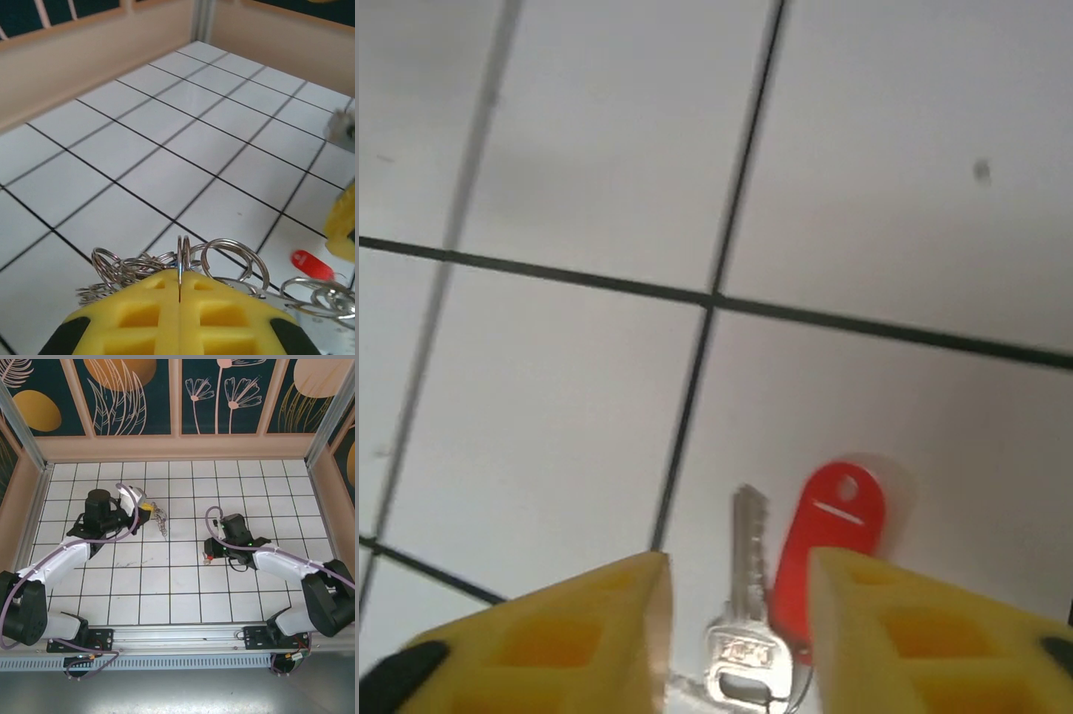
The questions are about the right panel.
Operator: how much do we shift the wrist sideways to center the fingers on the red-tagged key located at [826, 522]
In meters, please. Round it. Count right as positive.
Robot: 0.02
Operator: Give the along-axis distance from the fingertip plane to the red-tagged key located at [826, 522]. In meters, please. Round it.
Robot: 0.04
